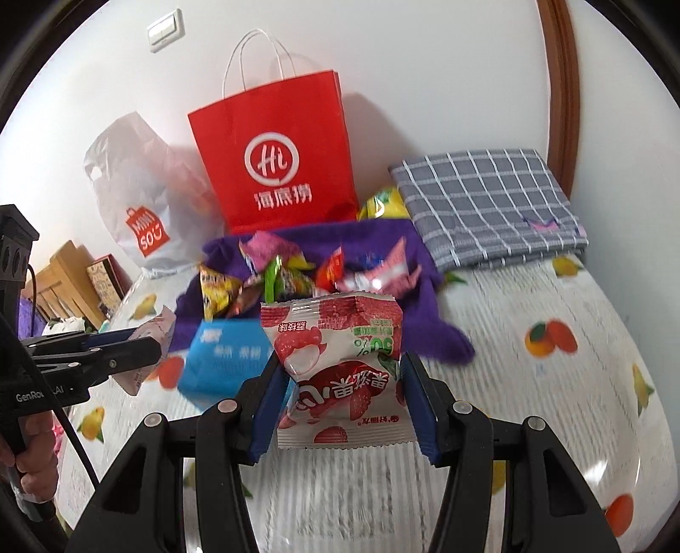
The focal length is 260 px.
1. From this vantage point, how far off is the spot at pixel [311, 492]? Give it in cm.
16.8 centimeters or so.
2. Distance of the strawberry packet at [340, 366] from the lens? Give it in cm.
The camera is 10.0 centimeters from the strawberry packet at [340, 366].
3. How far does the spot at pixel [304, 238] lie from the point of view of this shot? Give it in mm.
The depth is 413 millimeters.
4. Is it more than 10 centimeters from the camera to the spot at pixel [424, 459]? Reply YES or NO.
YES
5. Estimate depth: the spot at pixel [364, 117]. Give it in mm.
Depth: 405 millimeters.
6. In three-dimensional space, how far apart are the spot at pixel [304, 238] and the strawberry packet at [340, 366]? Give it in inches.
I get 13.3 inches.
